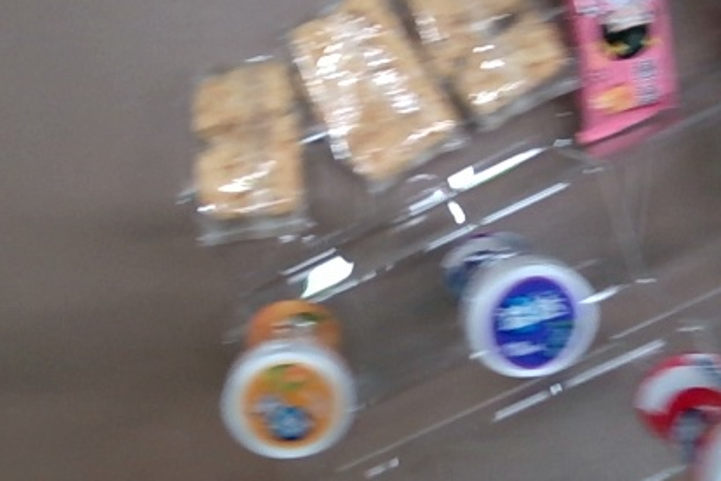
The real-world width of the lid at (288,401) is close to 0.060 m.
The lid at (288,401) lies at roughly 0.307 m from the camera.
